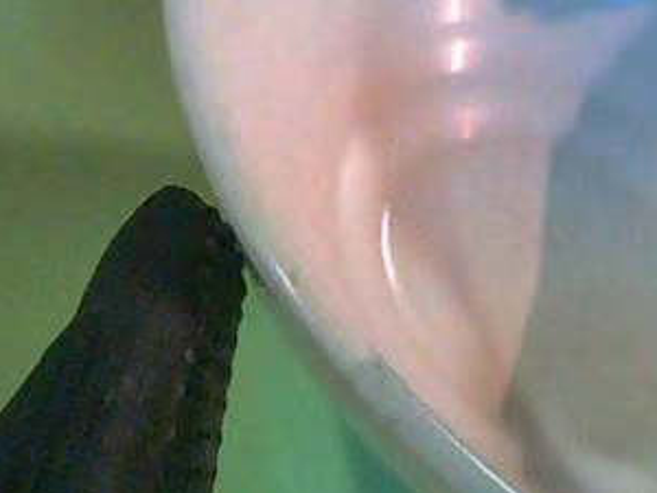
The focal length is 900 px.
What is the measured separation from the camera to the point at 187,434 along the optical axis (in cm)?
7.5

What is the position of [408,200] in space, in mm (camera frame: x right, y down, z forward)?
(14, -7, 148)

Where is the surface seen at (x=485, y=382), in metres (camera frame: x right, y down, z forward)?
(0.024, 0.021, 0.138)

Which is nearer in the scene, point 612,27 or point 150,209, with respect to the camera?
point 150,209

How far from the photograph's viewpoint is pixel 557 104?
16.4cm

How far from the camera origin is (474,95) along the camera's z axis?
158 millimetres

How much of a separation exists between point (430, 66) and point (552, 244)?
0.038 metres

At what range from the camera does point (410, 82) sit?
15.1 centimetres

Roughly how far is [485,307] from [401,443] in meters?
0.065

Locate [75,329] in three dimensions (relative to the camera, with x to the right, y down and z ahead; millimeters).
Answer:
(-21, 7, 76)

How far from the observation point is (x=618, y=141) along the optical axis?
16.5 centimetres

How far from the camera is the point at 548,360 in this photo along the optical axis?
141mm

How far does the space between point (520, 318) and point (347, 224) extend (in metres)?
0.032

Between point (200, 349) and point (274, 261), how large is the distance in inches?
0.56

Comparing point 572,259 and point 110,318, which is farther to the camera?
point 572,259

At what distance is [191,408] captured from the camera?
77 mm

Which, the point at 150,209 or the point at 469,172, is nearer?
the point at 150,209

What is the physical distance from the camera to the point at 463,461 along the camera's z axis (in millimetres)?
80

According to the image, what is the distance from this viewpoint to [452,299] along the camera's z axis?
0.470 ft

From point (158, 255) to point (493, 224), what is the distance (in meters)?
0.081
